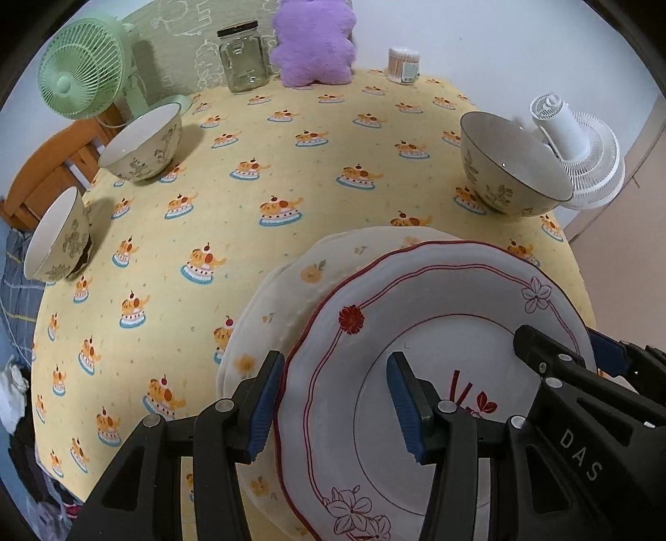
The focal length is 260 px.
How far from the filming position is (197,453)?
0.170ft

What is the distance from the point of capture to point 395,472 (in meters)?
0.101

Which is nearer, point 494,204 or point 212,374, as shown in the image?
point 212,374

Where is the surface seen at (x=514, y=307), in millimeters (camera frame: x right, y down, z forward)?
(100, 10, 117)

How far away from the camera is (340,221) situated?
0.207m

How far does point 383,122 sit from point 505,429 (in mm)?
334

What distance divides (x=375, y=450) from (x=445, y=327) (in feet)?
0.241

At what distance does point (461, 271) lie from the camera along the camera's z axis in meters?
0.121

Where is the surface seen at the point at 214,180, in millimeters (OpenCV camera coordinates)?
(-130, -117, 234)

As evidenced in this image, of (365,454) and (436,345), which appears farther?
(436,345)

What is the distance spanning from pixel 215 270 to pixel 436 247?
0.164m

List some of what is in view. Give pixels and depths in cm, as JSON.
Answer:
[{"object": "red-rimmed plate", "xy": [436, 299], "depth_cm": 12.5}, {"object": "yellow-flowered plate", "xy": [287, 287], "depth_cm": 13.9}]

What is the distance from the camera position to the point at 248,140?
0.859ft

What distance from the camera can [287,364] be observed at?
0.103 m

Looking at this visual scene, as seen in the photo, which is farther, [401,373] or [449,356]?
[449,356]

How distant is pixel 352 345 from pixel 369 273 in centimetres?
3.4

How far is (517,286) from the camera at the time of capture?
0.114 metres

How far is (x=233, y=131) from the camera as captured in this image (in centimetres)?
27.4
